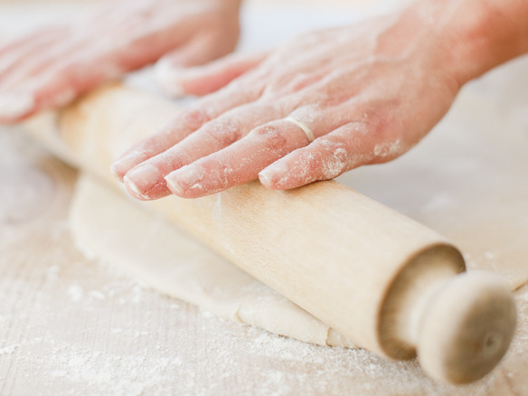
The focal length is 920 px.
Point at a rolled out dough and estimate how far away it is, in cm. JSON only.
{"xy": [417, 185], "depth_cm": 59.0}
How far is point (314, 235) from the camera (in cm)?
44.6
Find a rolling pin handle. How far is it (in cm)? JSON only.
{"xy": [466, 327], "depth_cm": 40.3}
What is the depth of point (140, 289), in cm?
52.8
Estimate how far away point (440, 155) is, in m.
0.626
